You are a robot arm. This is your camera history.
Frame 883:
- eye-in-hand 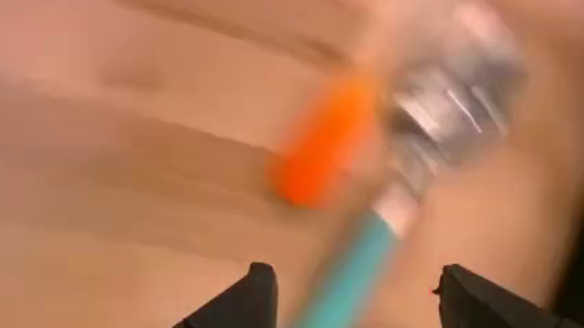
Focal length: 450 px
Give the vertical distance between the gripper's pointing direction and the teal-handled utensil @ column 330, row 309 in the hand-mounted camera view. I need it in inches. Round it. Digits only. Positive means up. -2
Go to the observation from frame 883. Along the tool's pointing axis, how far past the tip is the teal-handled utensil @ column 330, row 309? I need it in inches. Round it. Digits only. 3
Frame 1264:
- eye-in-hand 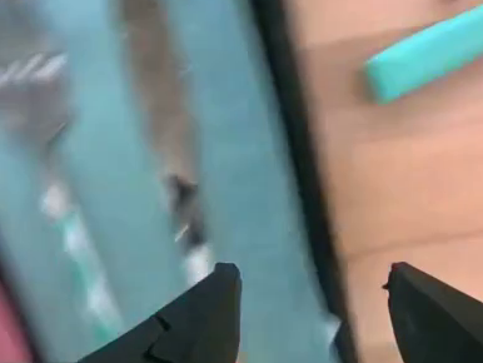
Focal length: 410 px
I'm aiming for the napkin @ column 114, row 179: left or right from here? left
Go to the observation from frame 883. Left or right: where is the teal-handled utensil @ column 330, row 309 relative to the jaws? left
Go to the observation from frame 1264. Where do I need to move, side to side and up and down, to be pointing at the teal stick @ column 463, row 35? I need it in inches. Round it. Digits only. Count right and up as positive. +2, +3
